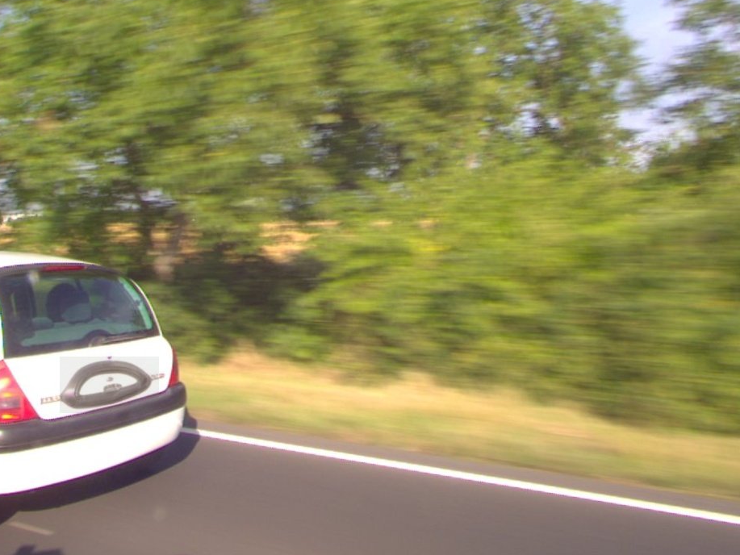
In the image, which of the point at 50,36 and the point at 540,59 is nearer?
the point at 50,36

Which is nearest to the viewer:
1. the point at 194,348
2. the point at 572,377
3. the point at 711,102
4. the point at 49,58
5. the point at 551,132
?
the point at 194,348

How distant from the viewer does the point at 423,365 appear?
30.4 ft

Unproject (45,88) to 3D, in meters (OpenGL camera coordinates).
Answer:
(-3.79, 2.12, -8.80)

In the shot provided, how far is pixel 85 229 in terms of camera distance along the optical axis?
11.1 metres

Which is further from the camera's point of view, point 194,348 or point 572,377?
point 572,377

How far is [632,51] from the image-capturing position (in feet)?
65.0

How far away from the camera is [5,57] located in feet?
30.3

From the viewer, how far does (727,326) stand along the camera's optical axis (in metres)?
6.79

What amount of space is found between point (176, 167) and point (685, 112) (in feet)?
50.6

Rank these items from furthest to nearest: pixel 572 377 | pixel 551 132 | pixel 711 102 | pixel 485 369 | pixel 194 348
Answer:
pixel 551 132 > pixel 711 102 > pixel 485 369 > pixel 572 377 > pixel 194 348

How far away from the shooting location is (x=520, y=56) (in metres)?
24.4

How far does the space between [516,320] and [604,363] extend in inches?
41.2

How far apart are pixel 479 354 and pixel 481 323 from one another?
772mm

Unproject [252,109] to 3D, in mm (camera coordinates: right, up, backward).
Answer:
(-1242, 1690, -8130)

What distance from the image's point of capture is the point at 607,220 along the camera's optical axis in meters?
9.59

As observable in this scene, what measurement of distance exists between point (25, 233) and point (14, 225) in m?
0.27

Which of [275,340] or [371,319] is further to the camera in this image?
[275,340]

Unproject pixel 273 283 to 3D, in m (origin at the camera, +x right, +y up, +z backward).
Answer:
(-1.74, -0.10, -14.14)

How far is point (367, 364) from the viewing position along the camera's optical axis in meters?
9.84

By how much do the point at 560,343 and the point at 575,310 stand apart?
19.5 inches

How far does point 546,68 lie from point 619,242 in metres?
16.0

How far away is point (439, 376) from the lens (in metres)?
9.07
